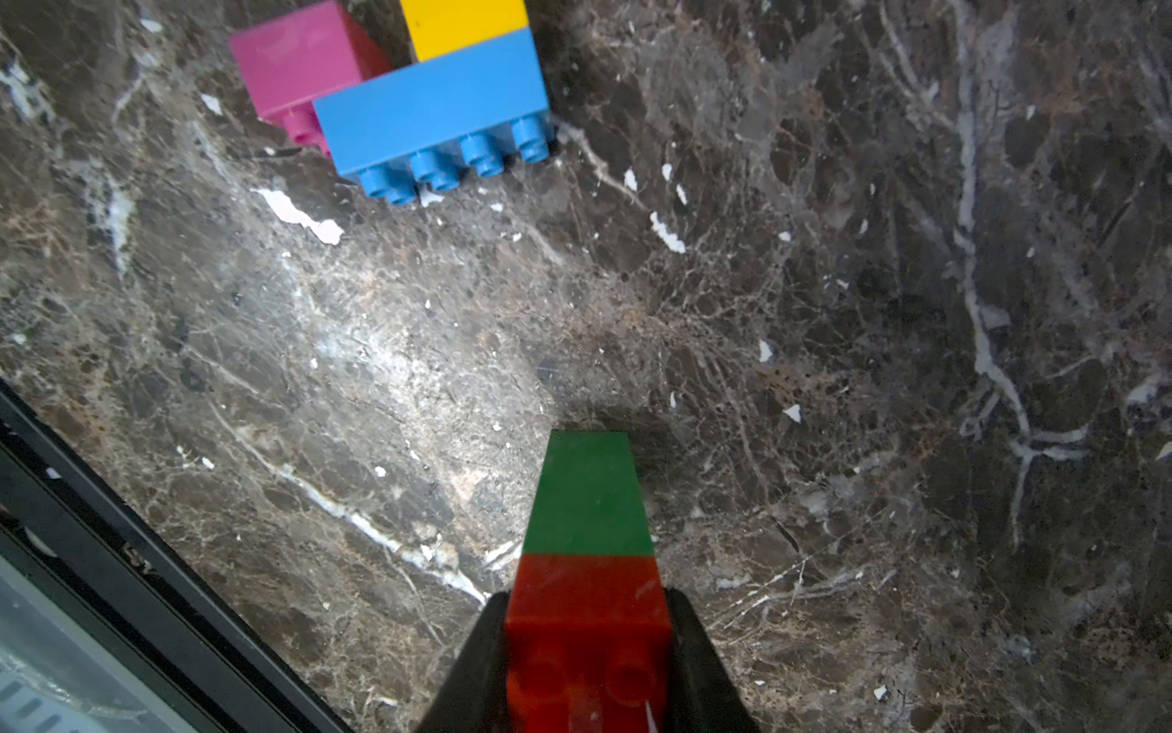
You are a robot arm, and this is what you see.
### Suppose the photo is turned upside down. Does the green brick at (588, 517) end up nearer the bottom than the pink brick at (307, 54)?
no

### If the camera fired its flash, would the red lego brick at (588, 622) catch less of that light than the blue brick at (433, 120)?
no

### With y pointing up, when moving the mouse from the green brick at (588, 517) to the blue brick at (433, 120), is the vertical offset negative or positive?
positive

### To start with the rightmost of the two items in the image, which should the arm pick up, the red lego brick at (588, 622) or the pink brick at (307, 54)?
the red lego brick

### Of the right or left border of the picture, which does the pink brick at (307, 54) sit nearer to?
left

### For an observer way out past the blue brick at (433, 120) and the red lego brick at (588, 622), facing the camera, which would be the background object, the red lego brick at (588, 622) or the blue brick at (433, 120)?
the red lego brick

